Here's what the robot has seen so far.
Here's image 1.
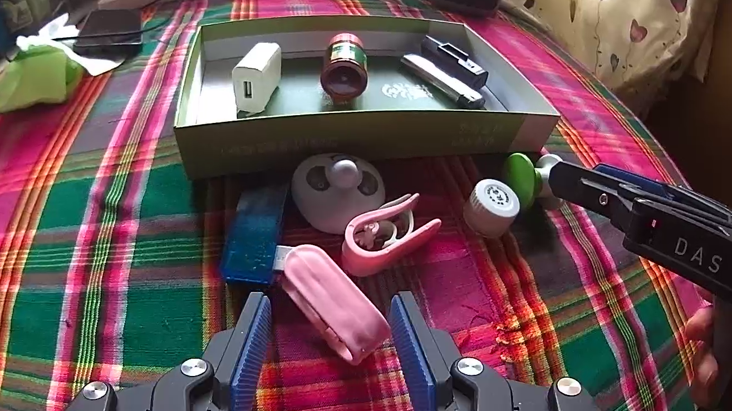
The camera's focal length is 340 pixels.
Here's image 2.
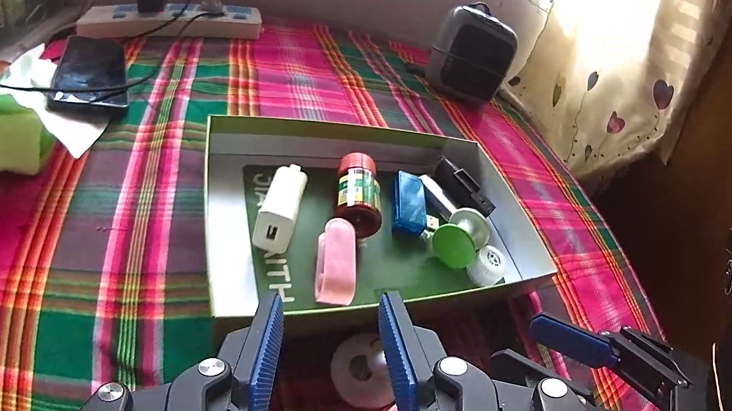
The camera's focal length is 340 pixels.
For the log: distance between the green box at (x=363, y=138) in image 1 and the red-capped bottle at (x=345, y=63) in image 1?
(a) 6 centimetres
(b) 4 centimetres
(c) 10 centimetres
a
